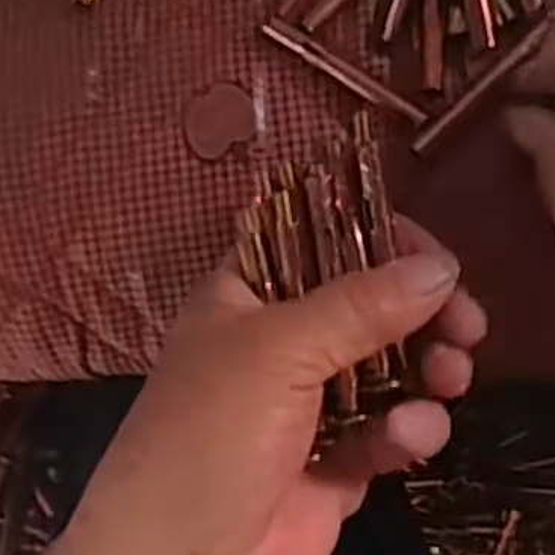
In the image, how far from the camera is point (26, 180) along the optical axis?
28.4cm

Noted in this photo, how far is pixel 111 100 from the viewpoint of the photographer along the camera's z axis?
0.944ft

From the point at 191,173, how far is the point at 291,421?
9.9cm

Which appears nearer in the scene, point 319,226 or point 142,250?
point 319,226

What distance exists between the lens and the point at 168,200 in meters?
0.29

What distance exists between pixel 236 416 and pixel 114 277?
9.5 cm

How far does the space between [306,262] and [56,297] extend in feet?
0.31

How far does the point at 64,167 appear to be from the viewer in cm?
28.5

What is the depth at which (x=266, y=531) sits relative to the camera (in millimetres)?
222

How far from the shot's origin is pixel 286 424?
221 millimetres

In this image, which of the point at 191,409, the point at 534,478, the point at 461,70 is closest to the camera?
the point at 191,409

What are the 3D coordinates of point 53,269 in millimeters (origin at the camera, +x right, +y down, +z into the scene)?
(-72, -2, 293)

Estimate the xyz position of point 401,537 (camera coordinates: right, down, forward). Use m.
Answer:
(0.051, 0.107, 0.390)

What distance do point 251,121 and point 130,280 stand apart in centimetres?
6.3

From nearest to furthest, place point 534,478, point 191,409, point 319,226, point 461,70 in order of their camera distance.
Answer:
point 191,409 < point 319,226 < point 461,70 < point 534,478

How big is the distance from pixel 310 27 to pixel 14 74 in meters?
0.09

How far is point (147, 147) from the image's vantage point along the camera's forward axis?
0.29m

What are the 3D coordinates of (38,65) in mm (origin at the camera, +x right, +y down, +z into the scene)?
(-76, -67, 287)

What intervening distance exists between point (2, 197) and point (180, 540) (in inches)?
5.12

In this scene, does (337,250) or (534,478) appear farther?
(534,478)

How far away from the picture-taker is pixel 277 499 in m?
0.22

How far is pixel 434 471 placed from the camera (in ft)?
2.31

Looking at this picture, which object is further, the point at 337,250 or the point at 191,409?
the point at 337,250
